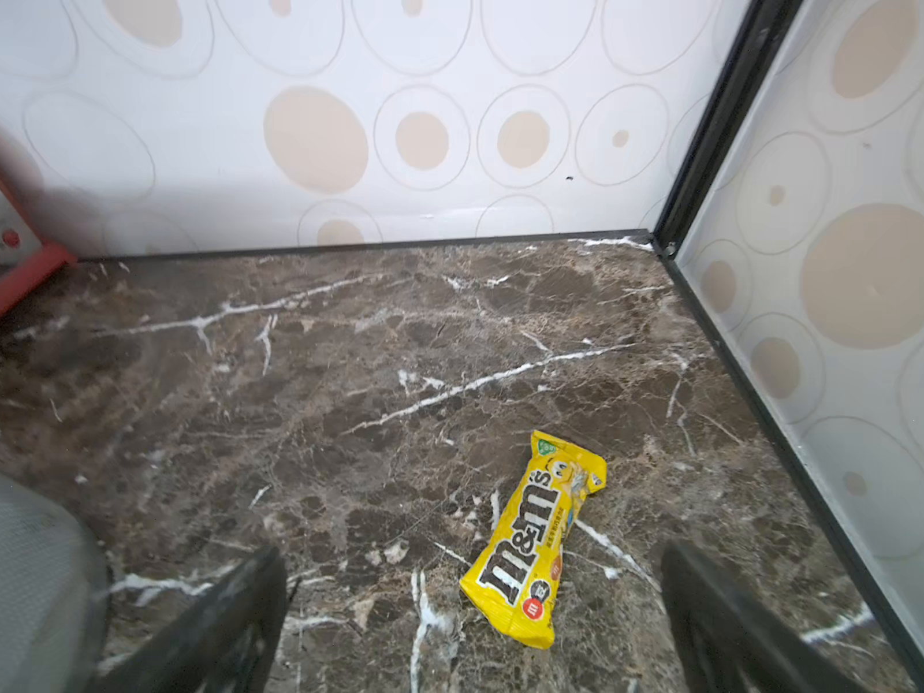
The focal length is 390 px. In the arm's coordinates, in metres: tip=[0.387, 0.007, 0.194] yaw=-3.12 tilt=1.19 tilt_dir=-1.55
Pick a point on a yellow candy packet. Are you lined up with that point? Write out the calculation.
Yellow candy packet: pixel (511, 583)
Spot straight below the gripper: (472, 653)
Offset right in the picture ≈ 0.024 m
Offset up in the picture ≈ 0.030 m
Picture right, in the arm's axes = (cos(yaw), sin(yaw)) = (cos(-3.12), sin(-3.12)) = (-1.000, -0.022)
Picture up, in the arm's axes = (-sin(yaw), cos(yaw)) = (0.022, -1.000)
Move = offset right × picture right + offset up × picture up = 0.024 × (-1.000, -0.022) + 0.030 × (0.022, -1.000) = (-0.023, -0.031) m
Target = tip + move = (0.387, 0.007) + (-0.023, -0.031) = (0.364, -0.024) m
Length of the move = √((-0.023)² + (-0.031)²) = 0.039 m
Lined up (within 0.02 m)? 0.039 ≥ 0.02, so no
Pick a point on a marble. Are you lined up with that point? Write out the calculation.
Marble: pixel (308, 402)
Spot straight below the gripper: (472, 653)
Offset right in the picture ≈ -0.143 m
Offset up in the picture ≈ 0.159 m
Picture right, in the arm's axes = (cos(yaw), sin(yaw)) = (cos(-3.12), sin(-3.12)) = (-1.000, -0.022)
Picture up, in the arm's axes = (-sin(yaw), cos(yaw)) = (0.022, -1.000)
Move = offset right × picture right + offset up × picture up = -0.143 × (-1.000, -0.022) + 0.159 × (0.022, -1.000) = (0.146, -0.156) m
Target = tip + move = (0.387, 0.007) + (0.146, -0.156) = (0.533, -0.149) m
Length of the move = √(0.146² + (-0.156)²) = 0.214 m
Lined up (within 0.02 m)? 0.214 ≥ 0.02, so no
